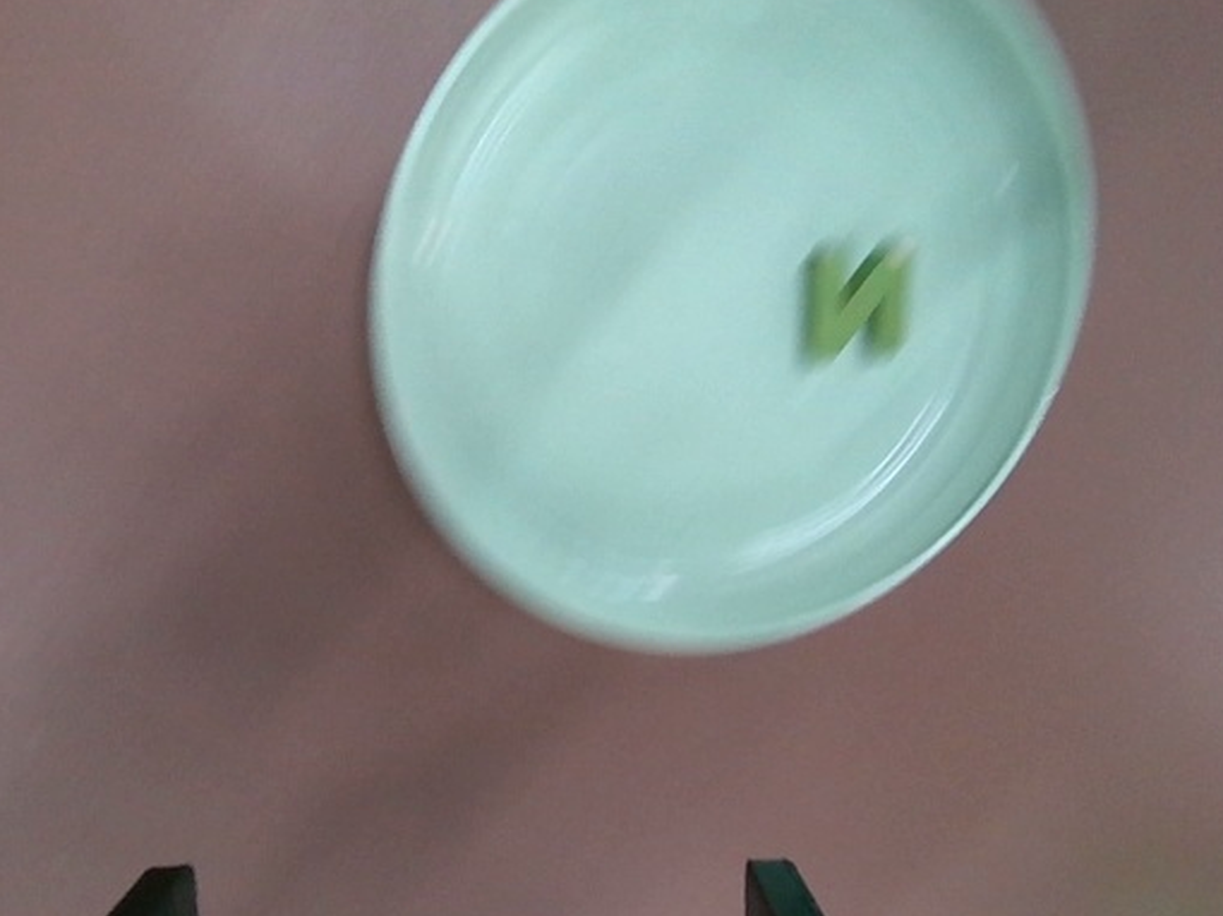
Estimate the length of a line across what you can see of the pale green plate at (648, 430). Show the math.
Real size ≈ 19.7 cm
Edge pixels: (372, 306), (1082, 306)
Size in pixels = 1082 - 372 = 710 px
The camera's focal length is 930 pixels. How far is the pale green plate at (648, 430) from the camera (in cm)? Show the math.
Distance = focal length * real size / size in pixels = 930 * 19.7 / 710 = 25.8 cm
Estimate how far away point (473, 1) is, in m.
0.234
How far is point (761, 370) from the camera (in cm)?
27.6
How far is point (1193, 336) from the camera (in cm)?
29.7
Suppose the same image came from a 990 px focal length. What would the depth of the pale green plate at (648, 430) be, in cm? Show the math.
Distance = focal length * real size / size in pixels = 990 * 19.7 / 710 = 27.5 cm
